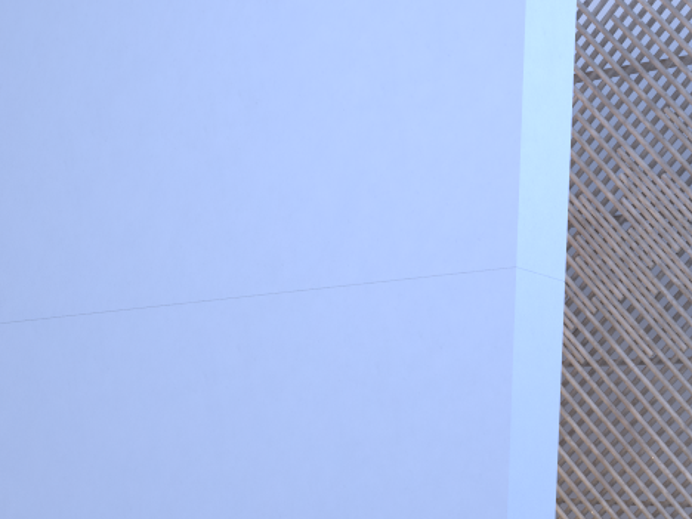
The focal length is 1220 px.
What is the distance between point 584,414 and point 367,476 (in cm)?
413

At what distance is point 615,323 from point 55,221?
3.74m

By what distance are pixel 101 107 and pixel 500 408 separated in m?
1.72

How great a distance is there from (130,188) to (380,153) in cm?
96

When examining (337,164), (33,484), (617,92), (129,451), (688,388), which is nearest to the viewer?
(337,164)

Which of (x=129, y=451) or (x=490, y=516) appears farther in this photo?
(x=129, y=451)

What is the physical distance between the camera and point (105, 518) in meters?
3.74

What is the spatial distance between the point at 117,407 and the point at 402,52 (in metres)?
1.35

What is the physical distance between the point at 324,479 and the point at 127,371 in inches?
33.9

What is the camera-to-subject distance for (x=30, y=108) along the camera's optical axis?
4.21m

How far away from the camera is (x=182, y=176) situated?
12.0 ft

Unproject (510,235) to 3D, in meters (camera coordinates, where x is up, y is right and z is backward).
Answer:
(0.05, 0.36, -2.84)

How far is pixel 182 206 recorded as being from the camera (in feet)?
12.0

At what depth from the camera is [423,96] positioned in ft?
10.1

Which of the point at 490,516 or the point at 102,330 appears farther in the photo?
the point at 102,330

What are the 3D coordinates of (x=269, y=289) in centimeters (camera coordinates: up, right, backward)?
(-9, -20, -336)

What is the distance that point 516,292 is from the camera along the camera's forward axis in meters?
2.81

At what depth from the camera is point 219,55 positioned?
3.61 metres

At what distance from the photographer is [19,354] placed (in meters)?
4.13

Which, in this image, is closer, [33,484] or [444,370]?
[444,370]

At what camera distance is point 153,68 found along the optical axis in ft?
12.5

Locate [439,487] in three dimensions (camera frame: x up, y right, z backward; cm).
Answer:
(-51, 21, -286)

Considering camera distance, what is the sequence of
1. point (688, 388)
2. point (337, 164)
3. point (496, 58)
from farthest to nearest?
point (688, 388), point (337, 164), point (496, 58)
